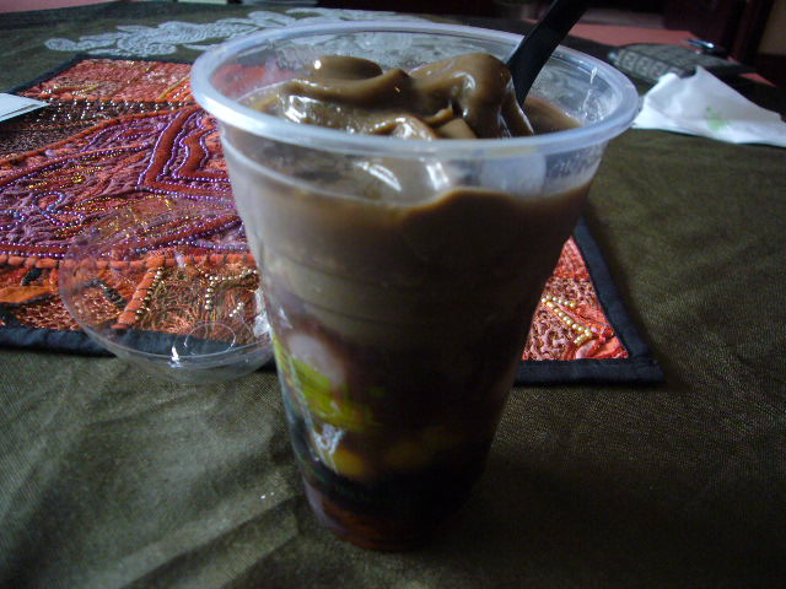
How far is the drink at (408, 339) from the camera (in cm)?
18.0
